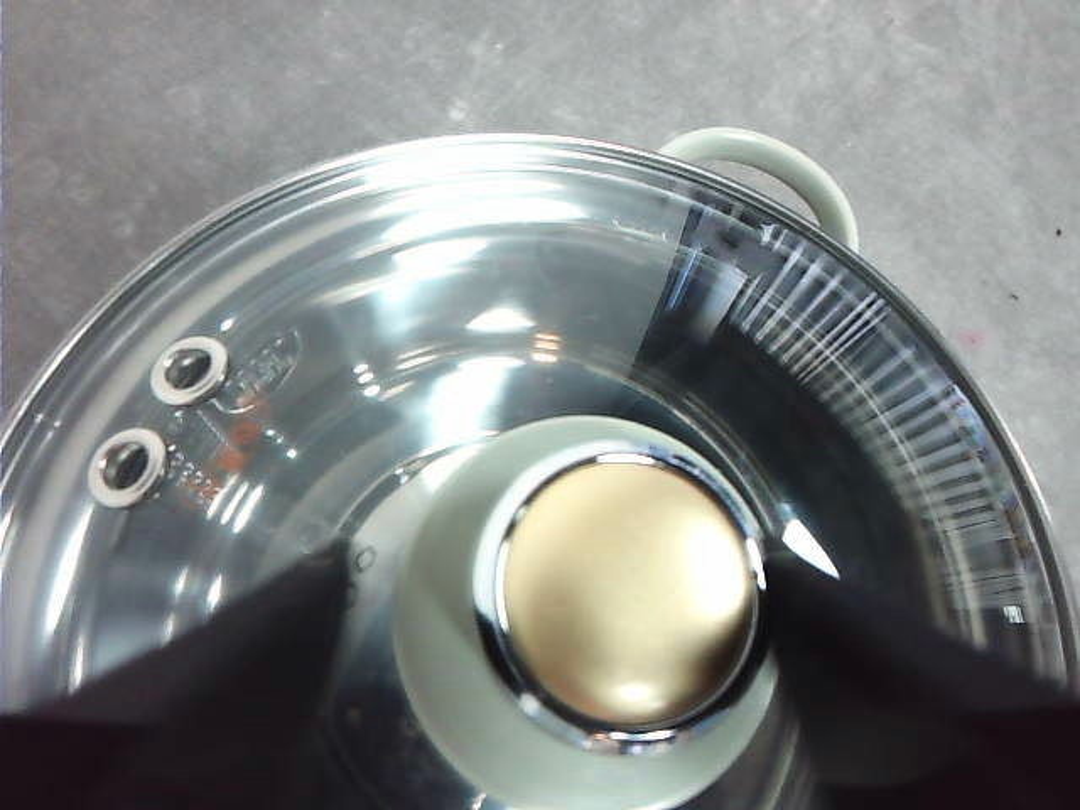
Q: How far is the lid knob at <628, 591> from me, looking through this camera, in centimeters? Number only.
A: 11.4
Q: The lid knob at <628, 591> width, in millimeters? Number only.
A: 38
